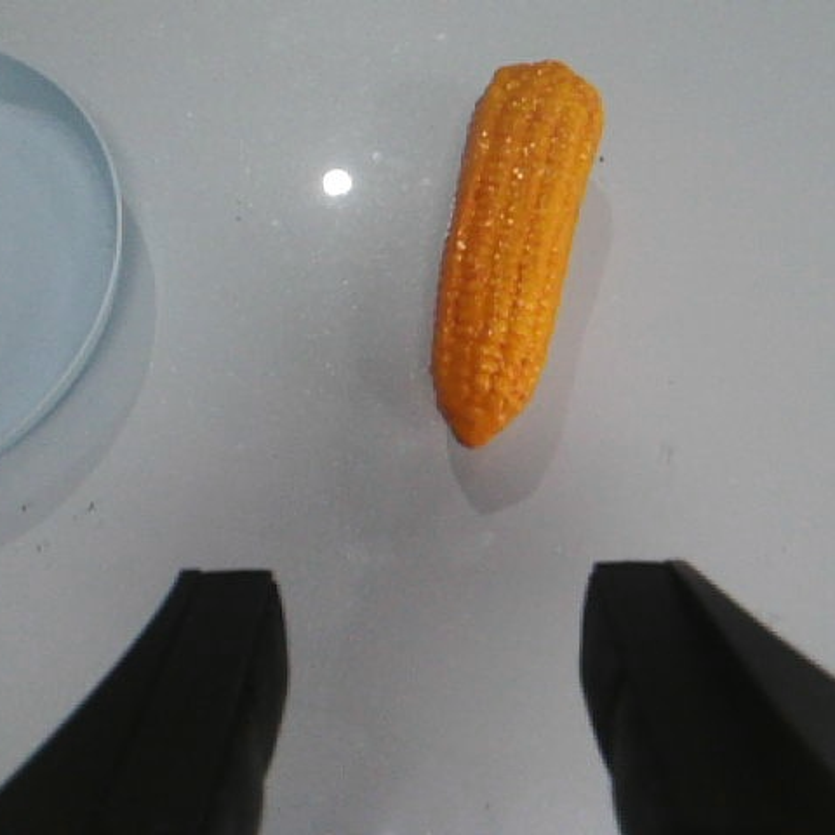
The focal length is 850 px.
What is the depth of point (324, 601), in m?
0.285
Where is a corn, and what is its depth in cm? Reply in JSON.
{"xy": [536, 126], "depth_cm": 28.7}
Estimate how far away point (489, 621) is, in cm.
28.1
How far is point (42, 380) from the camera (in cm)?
31.3
